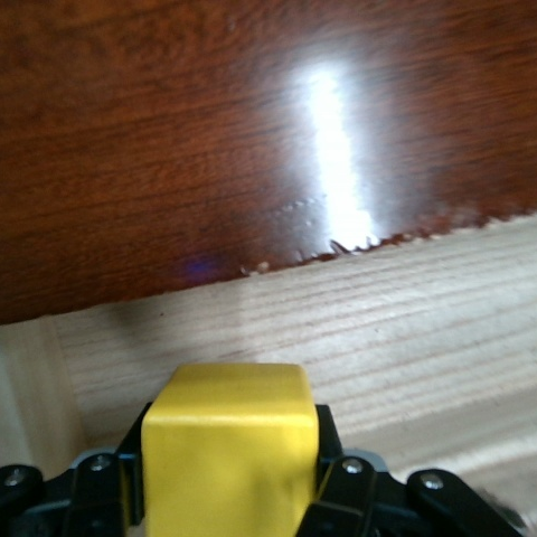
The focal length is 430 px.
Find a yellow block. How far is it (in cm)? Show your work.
Location: (229, 431)
Edge pixels: (142, 450), (317, 450)
Size in pixels = 317 - 142 = 175 px
Actual size ~ 4.8 cm
Depth = focal length * actual size / size in pixels = 430 * 4.8 / 175 = 11.8 cm
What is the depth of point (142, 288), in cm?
11.7
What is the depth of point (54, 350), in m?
0.190
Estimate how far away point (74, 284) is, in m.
0.115
